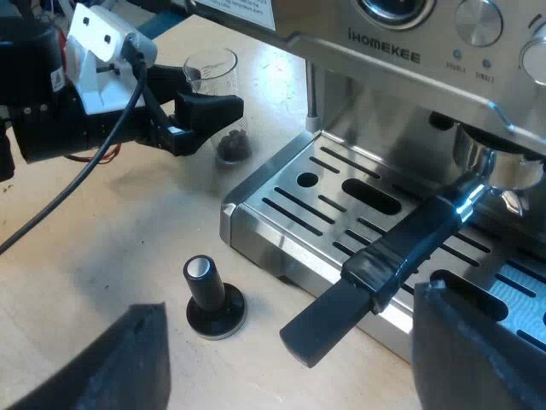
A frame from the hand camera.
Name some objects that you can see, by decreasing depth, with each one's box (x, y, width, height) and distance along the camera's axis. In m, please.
- black coffee tamper: [183, 255, 64, 85]; 0.423 m
- black portafilter: [280, 173, 210, 194]; 0.263 m
- silver espresso machine: [186, 0, 360, 361]; 0.246 m

